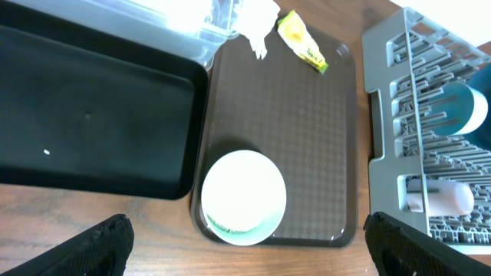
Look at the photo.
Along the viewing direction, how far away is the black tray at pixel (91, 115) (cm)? approx. 30 centimeters
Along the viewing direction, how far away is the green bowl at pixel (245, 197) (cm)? approx. 36 centimeters
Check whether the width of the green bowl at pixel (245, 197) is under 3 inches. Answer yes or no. no
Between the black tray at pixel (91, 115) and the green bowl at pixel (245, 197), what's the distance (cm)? approx. 23 centimeters
